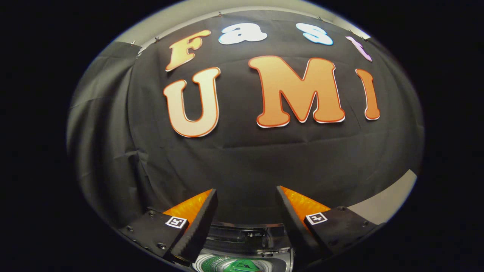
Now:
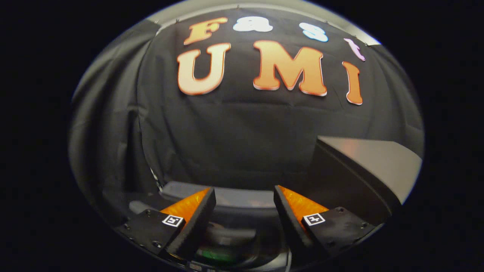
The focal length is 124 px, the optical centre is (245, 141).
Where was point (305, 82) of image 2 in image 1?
[320, 108]
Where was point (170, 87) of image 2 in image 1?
[164, 125]
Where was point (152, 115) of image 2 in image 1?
[154, 157]
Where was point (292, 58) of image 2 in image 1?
[301, 77]
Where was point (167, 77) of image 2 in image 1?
[159, 113]
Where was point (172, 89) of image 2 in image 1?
[168, 129]
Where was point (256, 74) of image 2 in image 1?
[259, 108]
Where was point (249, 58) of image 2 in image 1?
[246, 85]
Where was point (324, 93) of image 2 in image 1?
[343, 117]
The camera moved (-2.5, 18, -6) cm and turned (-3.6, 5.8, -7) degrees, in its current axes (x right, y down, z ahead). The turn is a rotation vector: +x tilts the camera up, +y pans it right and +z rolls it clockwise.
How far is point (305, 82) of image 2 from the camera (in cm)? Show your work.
Match in image 1: (320, 108)
Lens distortion: too large to triangulate
Estimated depth ≈ 45.2 cm
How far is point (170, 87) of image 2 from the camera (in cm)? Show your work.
Match in image 1: (164, 125)
Lens distortion: too large to triangulate
Estimated depth ≈ 53.3 cm
